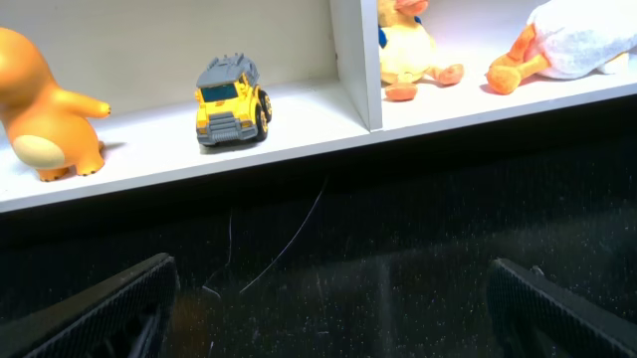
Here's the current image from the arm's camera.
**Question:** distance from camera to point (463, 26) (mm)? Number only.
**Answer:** 395

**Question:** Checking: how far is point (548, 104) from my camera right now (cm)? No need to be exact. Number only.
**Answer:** 29

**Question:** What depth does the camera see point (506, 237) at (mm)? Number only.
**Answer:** 299

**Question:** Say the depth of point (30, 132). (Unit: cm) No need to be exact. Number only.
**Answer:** 28

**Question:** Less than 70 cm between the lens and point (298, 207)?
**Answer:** Yes.

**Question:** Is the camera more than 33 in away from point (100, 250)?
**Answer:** No.

